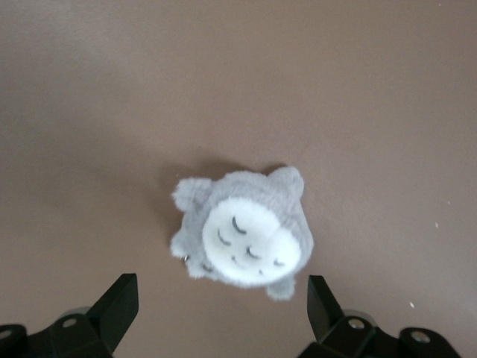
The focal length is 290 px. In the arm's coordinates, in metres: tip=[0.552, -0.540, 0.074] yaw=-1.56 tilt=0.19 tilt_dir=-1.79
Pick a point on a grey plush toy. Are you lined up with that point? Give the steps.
Grey plush toy: at (244, 236)
Going straight down, the gripper lands at: (219, 279)
Error right in the picture ≈ 0.014 m
Error up in the picture ≈ 0.029 m
Picture right, in the arm's axes = (cos(yaw), sin(yaw)) = (cos(-1.56), sin(-1.56)) = (0.011, -1.000)
Picture up, in the arm's axes = (-sin(yaw), cos(yaw)) = (1.000, 0.011)
Move = error right · picture right + error up · picture up = 0.014 · (0.011, -1.000) + 0.029 · (1.000, 0.011) = (0.029, -0.014) m
Goal = tip + move = (0.552, -0.540) + (0.029, -0.014) = (0.581, -0.554) m
Distance to move = √(0.029² + (-0.014)²) = 0.032 m
Lined up (within 0.02 m)? 0.032 ≥ 0.02, so no
